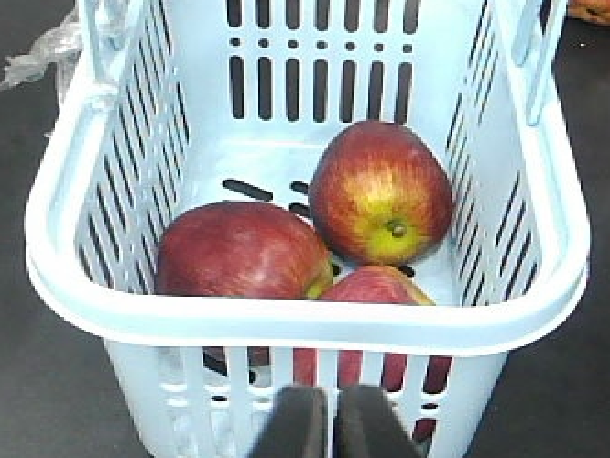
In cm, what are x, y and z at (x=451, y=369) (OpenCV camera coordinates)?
(5.3, 5.0, 32.5)

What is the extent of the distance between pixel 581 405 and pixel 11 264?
0.304m

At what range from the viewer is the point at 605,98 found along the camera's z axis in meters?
0.616

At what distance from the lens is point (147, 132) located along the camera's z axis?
43.3 centimetres

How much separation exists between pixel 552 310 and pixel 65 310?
15.9 cm

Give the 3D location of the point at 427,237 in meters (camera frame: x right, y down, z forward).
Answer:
(0.064, 0.004, 0.471)

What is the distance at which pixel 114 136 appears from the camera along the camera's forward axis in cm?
38.0

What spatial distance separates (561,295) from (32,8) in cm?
50.8

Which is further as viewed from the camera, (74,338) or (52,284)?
(74,338)

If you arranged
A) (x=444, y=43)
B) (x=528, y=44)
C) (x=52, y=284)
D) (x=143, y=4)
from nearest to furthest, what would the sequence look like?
(x=52, y=284) → (x=528, y=44) → (x=143, y=4) → (x=444, y=43)

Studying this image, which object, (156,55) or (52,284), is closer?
(52,284)

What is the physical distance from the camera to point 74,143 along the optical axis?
1.144 ft

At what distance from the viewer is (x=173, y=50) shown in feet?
1.603

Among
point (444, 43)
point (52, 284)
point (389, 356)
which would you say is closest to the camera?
point (52, 284)

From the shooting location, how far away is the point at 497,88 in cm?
42.2

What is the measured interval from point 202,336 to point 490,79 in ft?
0.707

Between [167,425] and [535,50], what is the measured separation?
0.224 metres

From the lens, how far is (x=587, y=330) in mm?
472

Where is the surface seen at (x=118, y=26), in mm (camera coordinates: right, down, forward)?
(-80, -88, 399)

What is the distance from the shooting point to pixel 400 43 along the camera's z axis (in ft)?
1.685

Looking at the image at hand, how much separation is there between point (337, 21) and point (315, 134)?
0.260ft

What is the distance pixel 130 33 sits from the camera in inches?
16.25

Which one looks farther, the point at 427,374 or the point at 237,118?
the point at 237,118
